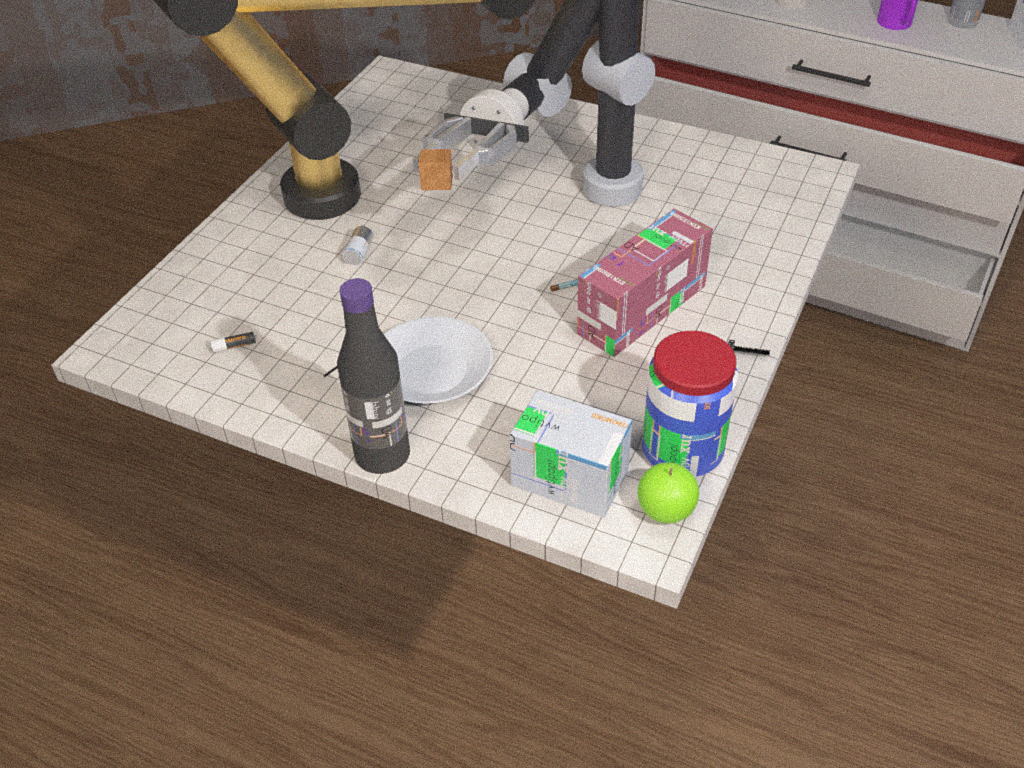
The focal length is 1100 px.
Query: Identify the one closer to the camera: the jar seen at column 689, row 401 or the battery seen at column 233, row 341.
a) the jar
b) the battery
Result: a
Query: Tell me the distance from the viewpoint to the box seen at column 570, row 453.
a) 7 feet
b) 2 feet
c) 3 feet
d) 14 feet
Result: c
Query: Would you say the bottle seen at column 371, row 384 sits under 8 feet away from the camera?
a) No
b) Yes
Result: b
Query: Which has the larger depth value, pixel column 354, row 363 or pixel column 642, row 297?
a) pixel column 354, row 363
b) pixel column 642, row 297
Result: b
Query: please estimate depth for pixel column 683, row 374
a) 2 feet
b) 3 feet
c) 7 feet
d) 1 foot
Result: b
